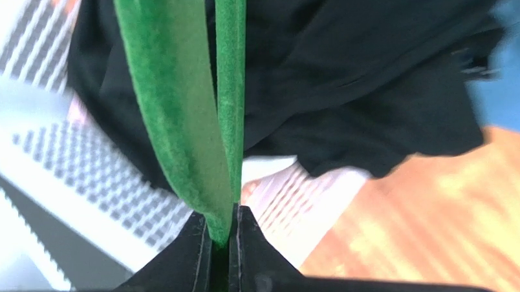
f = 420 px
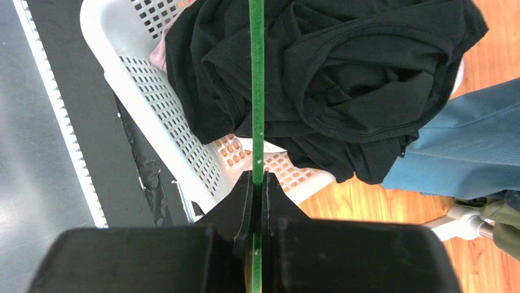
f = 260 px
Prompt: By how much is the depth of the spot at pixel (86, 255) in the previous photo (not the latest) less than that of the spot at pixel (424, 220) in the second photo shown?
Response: 0.092 m

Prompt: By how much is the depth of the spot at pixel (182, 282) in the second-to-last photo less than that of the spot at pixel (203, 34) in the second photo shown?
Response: 0.183 m

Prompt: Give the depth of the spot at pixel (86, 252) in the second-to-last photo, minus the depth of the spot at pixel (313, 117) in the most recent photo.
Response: 0.129 m

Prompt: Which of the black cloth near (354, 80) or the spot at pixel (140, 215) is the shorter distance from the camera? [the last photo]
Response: the black cloth near (354, 80)

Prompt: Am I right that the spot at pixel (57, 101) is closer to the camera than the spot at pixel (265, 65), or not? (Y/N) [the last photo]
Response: N

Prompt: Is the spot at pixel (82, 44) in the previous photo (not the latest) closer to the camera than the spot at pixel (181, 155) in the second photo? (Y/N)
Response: N

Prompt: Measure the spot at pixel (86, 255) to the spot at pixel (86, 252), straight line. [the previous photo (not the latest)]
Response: 0.002 m

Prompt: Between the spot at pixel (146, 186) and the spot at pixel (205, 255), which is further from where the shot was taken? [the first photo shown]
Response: the spot at pixel (146, 186)

